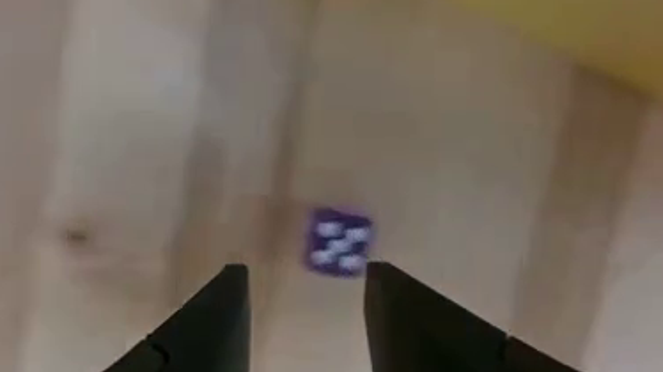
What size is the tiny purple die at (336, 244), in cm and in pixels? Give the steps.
Physical size ≈ 1.5 cm
Endpoints: (330, 276), (343, 211)
Size in the image = √((343 - 330)² + (276 - 211)²) = 66 px
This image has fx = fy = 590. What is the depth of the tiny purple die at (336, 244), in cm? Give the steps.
Distance = focal length · physical size / size in the image = 590 · 1.5 / 66 = 13.4 cm
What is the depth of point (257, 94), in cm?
13.1
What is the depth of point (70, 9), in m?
0.13
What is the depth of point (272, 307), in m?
0.14
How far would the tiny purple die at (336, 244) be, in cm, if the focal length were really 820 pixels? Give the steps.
Distance = focal length · physical size / size in the image = 820 · 1.5 / 66 = 18.6 cm
